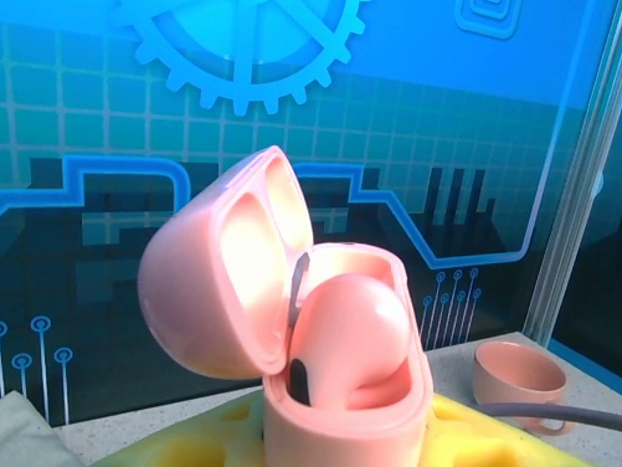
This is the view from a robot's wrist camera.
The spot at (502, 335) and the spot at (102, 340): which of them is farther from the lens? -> The spot at (502, 335).
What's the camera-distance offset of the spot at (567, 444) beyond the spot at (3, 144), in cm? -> About 15.2cm.
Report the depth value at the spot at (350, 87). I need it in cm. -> About 57.2cm.
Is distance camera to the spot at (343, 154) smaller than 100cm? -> Yes.
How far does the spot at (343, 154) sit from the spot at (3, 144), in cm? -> About 35.0cm.
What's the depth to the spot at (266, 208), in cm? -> About 7.5cm.
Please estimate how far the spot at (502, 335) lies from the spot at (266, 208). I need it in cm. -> About 86.1cm.
